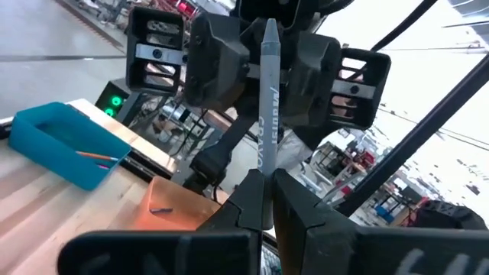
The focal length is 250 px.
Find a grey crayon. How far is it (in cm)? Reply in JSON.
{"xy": [267, 108], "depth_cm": 9.9}
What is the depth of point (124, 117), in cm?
170.6
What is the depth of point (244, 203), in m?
0.07
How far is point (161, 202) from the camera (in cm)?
55.2
